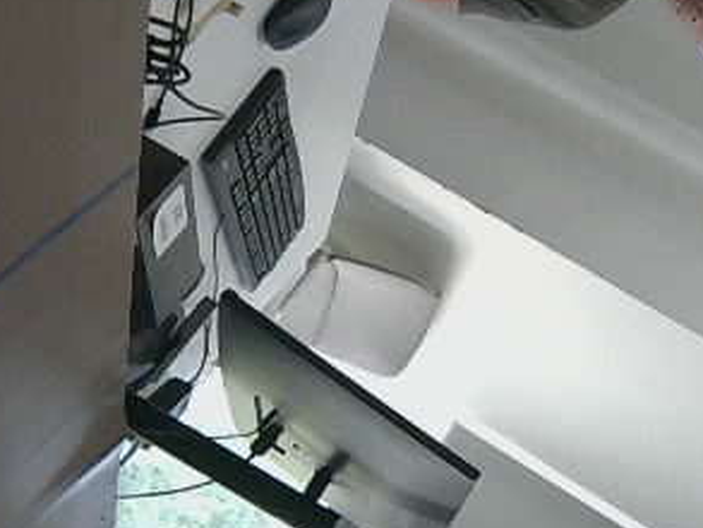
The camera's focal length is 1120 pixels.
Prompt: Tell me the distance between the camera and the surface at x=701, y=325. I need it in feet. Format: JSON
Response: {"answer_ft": 7.8}

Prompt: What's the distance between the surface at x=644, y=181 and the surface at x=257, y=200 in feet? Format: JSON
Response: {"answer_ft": 4.6}

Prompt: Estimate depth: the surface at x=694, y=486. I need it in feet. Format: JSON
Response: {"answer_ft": 8.8}

